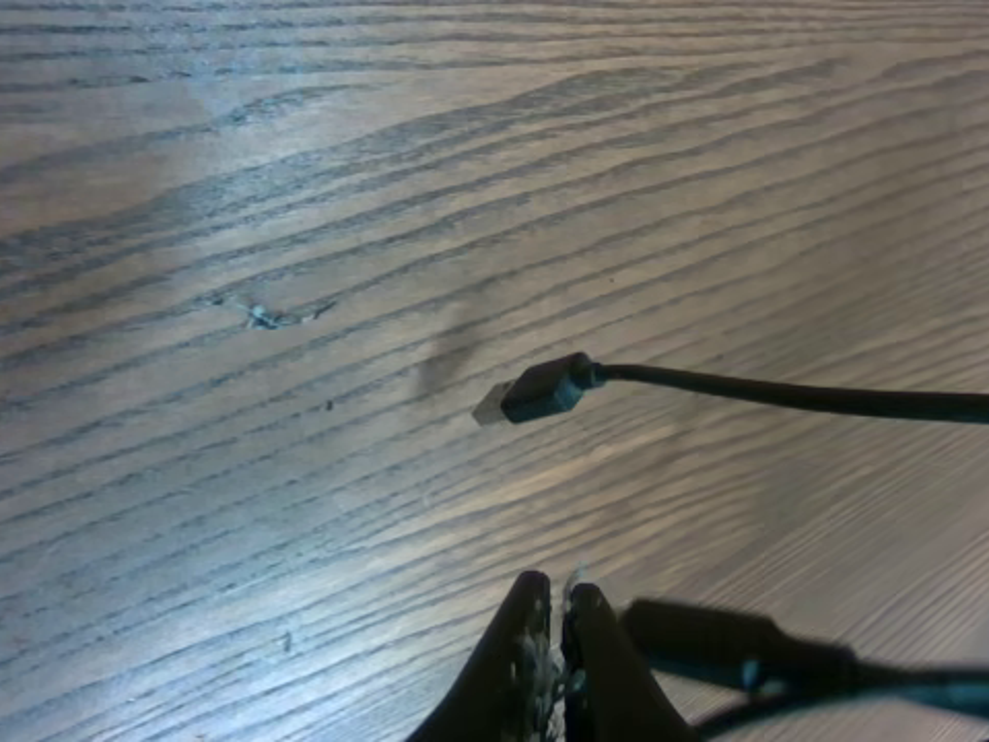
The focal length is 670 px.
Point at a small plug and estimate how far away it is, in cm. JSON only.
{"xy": [514, 409], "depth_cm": 20.3}
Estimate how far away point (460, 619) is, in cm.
21.7
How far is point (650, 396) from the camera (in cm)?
23.9
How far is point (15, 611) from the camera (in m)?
0.148
